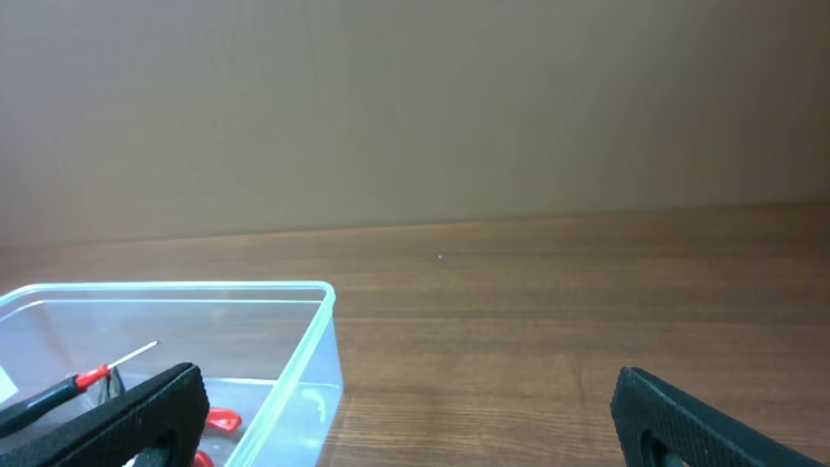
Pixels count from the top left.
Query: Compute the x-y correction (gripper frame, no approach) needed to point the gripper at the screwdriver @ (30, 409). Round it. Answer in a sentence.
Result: The alignment correction needed for the screwdriver @ (30, 409) in the gripper frame is 12in left and 8in down.
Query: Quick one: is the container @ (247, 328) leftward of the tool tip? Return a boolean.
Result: true
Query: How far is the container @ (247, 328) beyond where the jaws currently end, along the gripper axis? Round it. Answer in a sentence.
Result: The remaining forward travel before the fingers are even with the container @ (247, 328) is 8in.
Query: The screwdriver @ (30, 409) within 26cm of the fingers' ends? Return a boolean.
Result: false
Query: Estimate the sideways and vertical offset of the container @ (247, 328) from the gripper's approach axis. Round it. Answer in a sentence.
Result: To center the container @ (247, 328) on the tool axis, the gripper moves 5in left and 6in down.
